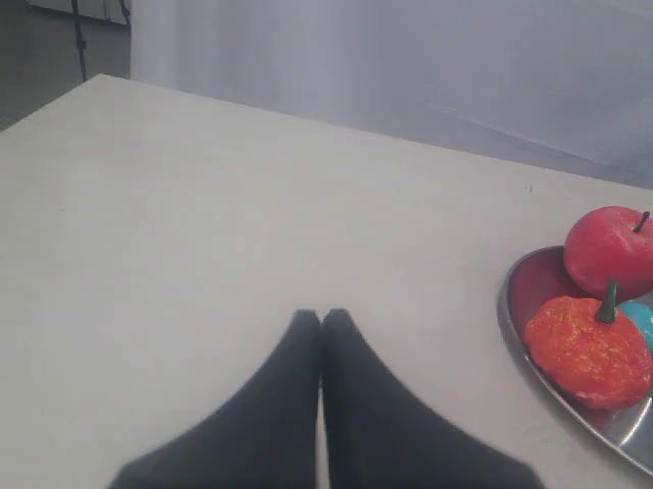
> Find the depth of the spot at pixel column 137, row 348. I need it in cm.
around 32.4 cm
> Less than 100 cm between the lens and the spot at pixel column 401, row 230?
yes
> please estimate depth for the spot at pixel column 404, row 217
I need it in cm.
around 51.0 cm
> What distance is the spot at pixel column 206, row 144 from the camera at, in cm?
around 57.0 cm
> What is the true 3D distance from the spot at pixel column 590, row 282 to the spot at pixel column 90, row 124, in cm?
around 52.3 cm
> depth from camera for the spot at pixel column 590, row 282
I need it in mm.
around 417 mm
